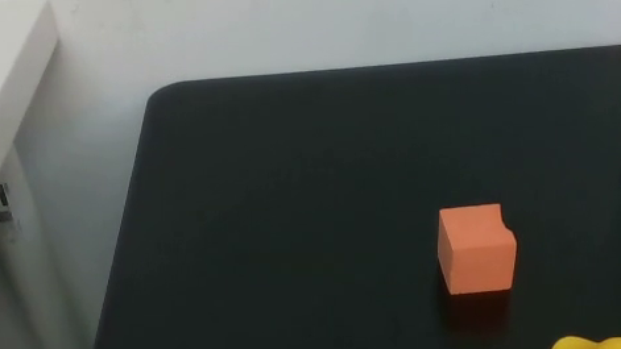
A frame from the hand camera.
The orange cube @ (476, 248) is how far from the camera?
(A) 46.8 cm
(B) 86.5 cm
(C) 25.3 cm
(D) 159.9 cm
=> A
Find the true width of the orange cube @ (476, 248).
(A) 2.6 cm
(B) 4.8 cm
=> B
